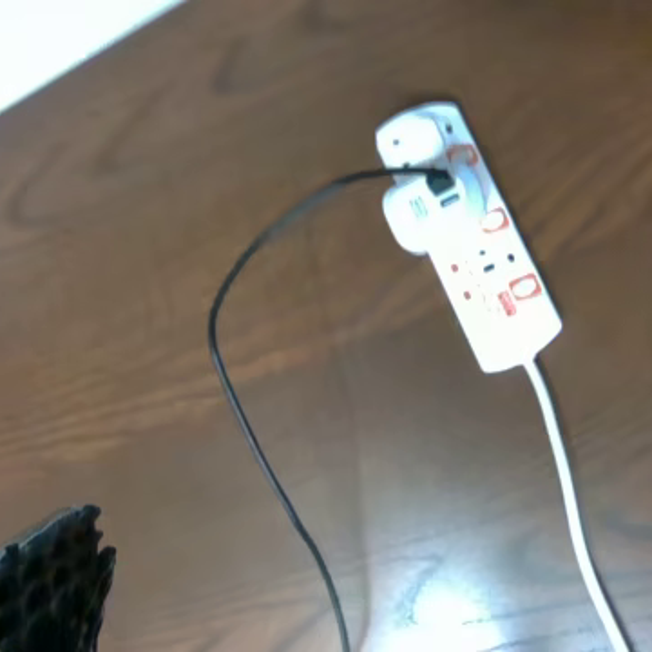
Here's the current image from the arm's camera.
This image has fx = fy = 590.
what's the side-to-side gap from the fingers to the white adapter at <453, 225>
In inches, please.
Right by 2.2 inches

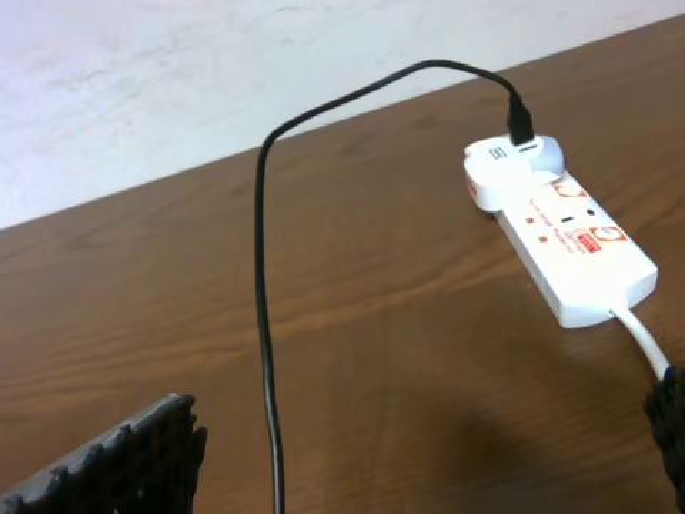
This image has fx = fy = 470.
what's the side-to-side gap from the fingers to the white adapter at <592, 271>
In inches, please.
Right by 4.3 inches

